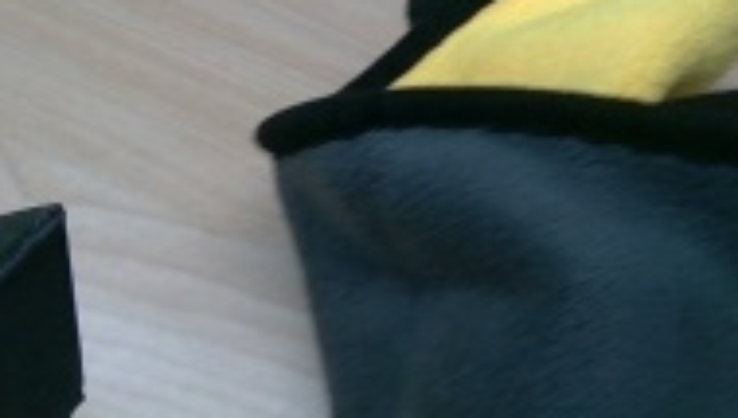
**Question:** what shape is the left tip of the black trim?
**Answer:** it's rounded and blunt.

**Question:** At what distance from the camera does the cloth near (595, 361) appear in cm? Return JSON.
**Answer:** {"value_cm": 14.5}

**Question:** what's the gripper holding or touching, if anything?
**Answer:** nothing that can be seen

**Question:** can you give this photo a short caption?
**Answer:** fuzzy grey and yellow cloth on pale wood

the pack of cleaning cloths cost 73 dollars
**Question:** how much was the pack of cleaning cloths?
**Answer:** it cost 73 dollars.

